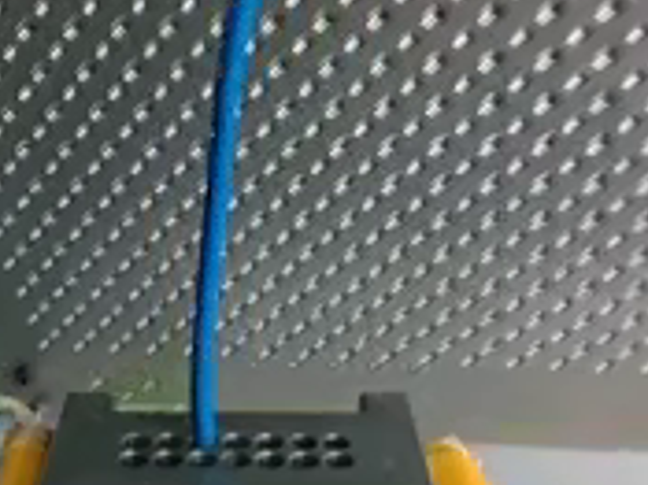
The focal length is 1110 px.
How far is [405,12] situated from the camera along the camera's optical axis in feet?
1.36

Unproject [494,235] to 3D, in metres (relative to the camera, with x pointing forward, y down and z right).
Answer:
(0.484, -0.003, 0.072)

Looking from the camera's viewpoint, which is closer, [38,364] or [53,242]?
[53,242]

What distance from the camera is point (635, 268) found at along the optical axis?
0.49 meters

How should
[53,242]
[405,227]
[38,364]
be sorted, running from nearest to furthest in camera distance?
[405,227] < [53,242] < [38,364]

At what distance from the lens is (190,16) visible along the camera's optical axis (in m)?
0.43

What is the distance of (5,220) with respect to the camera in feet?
1.69

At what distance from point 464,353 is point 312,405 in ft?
0.29

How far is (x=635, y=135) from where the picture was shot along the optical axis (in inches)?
17.35

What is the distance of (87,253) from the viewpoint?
0.52m

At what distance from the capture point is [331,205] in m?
0.48

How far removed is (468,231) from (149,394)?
0.692 ft

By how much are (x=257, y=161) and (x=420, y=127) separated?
70mm

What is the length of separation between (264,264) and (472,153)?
114 millimetres

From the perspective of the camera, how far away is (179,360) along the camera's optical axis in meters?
0.57

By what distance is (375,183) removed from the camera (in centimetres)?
47.3

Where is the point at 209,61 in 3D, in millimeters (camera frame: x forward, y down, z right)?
(440, -71, -45)

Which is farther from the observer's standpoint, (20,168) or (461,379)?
(461,379)

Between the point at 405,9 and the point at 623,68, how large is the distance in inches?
3.23

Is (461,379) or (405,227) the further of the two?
(461,379)

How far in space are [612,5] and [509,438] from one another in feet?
0.82

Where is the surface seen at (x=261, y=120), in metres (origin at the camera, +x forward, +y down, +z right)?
(0.457, -0.050, -0.026)

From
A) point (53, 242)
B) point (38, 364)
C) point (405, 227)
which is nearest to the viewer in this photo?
point (405, 227)
